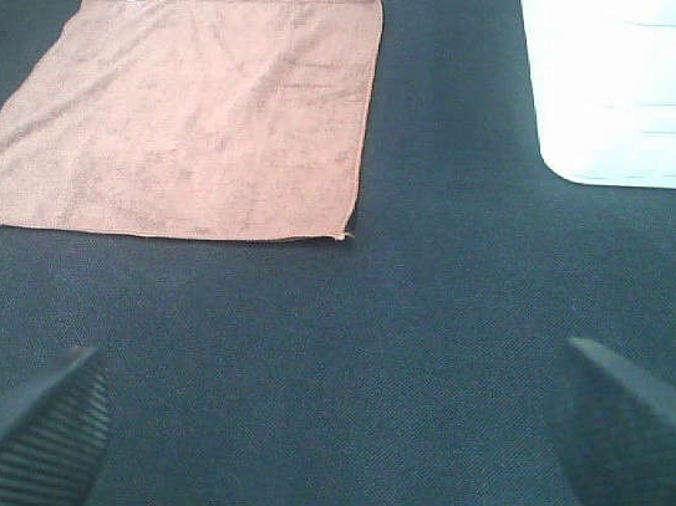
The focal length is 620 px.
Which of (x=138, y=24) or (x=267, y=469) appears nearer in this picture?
(x=267, y=469)

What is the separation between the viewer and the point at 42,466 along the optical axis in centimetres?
9.5

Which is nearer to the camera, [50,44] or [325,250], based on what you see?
[325,250]

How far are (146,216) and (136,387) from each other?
0.459 ft

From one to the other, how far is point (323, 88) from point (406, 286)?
0.717ft

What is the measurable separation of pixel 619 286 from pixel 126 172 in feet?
1.24

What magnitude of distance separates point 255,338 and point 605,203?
26.9 cm

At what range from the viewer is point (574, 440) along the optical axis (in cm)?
11.4

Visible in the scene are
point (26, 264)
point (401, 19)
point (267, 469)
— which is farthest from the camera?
point (401, 19)

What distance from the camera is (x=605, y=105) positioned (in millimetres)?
402

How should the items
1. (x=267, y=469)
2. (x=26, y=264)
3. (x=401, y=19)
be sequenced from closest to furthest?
(x=267, y=469) < (x=26, y=264) < (x=401, y=19)

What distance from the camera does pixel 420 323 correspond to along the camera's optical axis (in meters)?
0.41

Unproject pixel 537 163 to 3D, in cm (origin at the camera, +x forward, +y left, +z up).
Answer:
(48.6, -15.4, 7.0)

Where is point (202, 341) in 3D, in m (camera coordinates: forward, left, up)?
(0.413, 0.090, -0.058)

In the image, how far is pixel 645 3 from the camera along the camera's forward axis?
337 mm

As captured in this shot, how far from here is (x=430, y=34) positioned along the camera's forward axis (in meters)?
0.59

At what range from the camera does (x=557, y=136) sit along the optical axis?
1.486 feet

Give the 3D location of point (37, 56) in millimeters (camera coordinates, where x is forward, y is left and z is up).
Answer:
(610, 298, 195)

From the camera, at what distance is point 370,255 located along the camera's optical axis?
0.45m

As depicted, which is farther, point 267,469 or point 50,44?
point 50,44

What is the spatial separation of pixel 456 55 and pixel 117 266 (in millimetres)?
350

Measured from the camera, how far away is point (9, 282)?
45.1cm

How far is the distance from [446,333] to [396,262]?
6.3 cm
